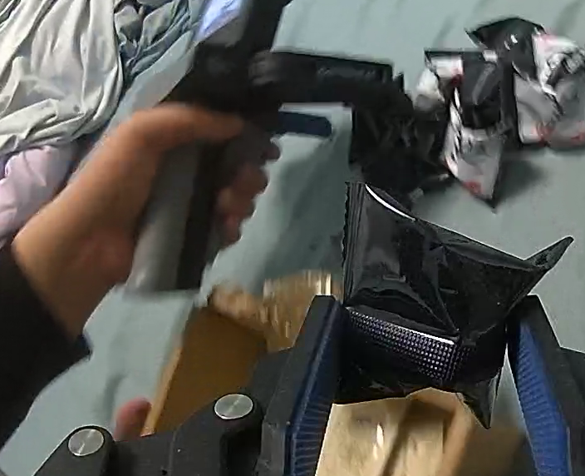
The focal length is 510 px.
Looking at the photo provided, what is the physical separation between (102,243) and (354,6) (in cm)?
40.6

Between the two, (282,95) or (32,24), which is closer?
(282,95)

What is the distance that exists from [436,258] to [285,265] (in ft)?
0.894

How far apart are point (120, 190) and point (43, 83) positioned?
0.661m

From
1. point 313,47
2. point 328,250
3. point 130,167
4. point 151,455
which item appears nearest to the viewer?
point 151,455

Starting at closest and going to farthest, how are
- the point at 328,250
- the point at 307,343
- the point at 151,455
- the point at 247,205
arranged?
the point at 151,455, the point at 307,343, the point at 247,205, the point at 328,250

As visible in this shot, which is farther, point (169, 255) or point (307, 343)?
point (169, 255)

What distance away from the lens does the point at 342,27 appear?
0.515 metres

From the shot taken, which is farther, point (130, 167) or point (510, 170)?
point (510, 170)

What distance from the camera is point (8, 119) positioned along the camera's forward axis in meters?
0.745

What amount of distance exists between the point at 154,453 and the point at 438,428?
205mm

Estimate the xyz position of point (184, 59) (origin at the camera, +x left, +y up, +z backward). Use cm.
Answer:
(6.0, 9.1, -25.8)

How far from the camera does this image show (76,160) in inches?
31.24

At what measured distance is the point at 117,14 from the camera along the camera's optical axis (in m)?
0.807

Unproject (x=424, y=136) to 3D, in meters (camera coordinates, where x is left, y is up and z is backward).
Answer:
(-0.089, 0.069, -0.337)

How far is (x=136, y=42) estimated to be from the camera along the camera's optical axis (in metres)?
0.815

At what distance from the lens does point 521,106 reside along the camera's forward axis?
283mm

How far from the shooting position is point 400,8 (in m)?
0.471

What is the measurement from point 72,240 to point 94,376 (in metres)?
0.252

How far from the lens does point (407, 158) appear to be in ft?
1.099

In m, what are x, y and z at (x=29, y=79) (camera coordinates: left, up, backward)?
(0.461, 0.243, -0.762)

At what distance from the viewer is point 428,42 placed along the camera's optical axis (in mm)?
414

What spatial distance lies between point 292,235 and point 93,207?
17.2cm
